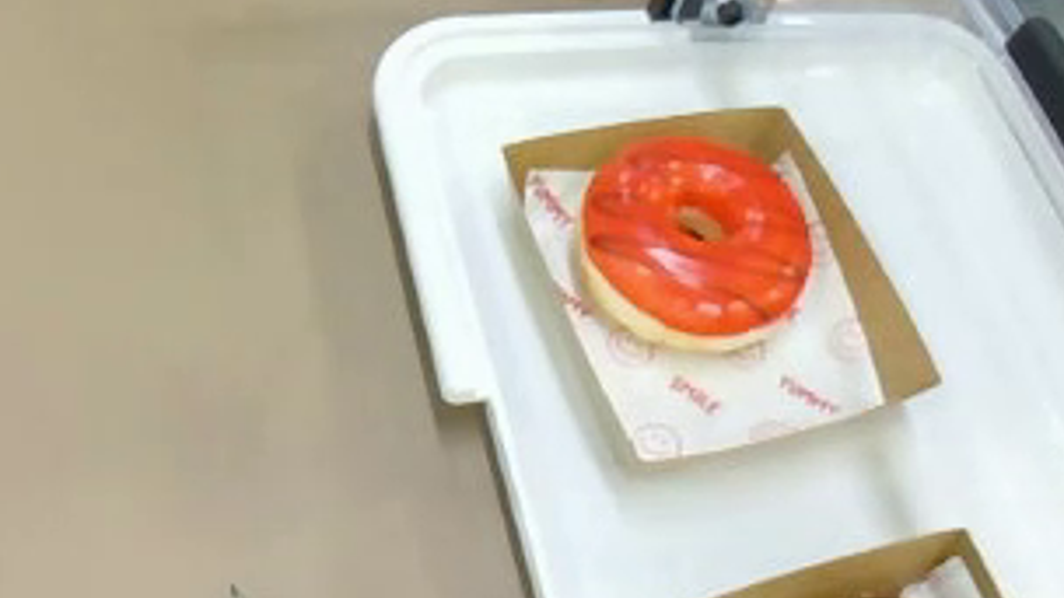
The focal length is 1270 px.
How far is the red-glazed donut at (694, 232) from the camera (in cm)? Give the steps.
Actual size ≈ 8.9 cm
Edges: (582, 244), (810, 244)
Size in the image = 810 - 582 = 228 px
Distance from the camera = focal length × actual size / size in the image = 1270 × 8.9 / 228 = 49.6 cm
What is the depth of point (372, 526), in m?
0.42
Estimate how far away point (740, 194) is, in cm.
48.5
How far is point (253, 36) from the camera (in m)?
0.53
